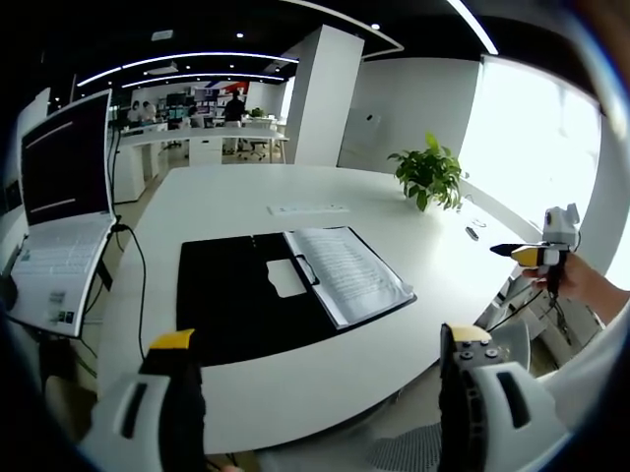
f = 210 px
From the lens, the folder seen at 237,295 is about 35.9 cm away.
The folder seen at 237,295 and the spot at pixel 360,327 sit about 23.6 cm from each other.
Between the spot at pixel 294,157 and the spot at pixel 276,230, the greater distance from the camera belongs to the spot at pixel 294,157.
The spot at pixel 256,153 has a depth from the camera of 415.2 cm.
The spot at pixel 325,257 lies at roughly 48.8 cm from the camera.
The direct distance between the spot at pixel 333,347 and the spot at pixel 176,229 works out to 49.5 cm.
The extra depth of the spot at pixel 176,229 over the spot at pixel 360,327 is 13.1 cm.
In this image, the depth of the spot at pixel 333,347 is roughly 30.7 cm.
